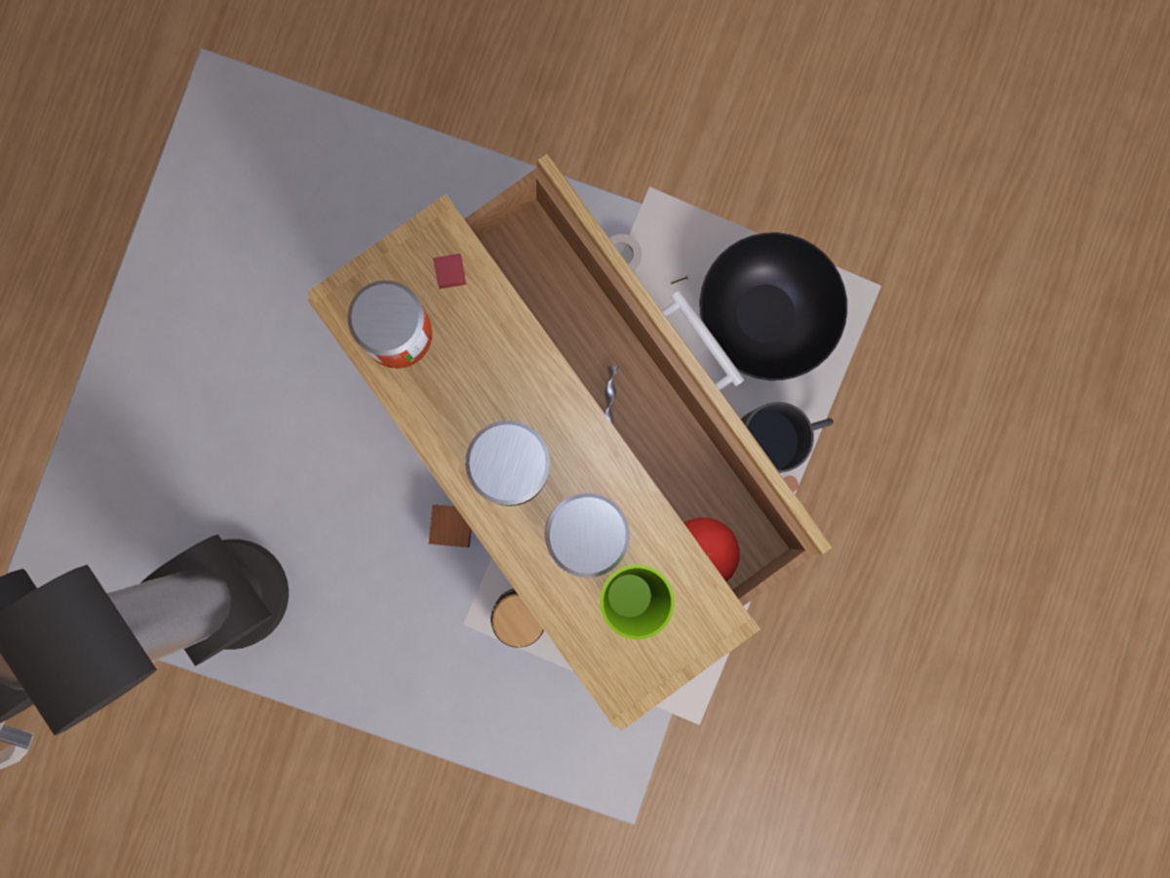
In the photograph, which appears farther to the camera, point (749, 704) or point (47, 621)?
point (749, 704)

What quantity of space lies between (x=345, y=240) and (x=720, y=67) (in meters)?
1.206

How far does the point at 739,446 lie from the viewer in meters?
1.506

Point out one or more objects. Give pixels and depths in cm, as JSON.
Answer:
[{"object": "can", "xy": [507, 462], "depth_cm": 134.9}]

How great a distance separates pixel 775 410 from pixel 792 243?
218 millimetres

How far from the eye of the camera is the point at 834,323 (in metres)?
2.019

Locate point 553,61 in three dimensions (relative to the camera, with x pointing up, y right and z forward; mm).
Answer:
(729, -61, 2992)

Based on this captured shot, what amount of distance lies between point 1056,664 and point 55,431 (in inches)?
76.96

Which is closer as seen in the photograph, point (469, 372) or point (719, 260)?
point (469, 372)

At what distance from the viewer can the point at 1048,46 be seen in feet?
9.923

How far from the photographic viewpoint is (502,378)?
1463mm

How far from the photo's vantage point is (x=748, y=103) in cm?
300.0

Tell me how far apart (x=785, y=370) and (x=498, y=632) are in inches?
20.00

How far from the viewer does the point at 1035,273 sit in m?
3.000

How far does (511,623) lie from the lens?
189.0 cm

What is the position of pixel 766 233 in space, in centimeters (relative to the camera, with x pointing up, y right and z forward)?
(26.4, 23.4, 199.3)

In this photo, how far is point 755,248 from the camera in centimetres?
202.4

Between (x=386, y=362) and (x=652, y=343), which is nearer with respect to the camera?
(x=386, y=362)
